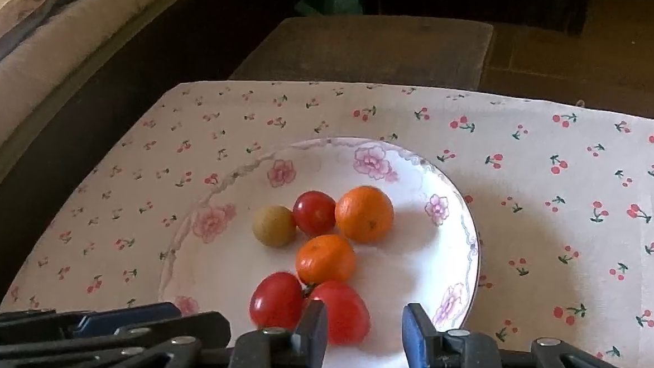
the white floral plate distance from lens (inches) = 9.3
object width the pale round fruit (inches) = 1.1
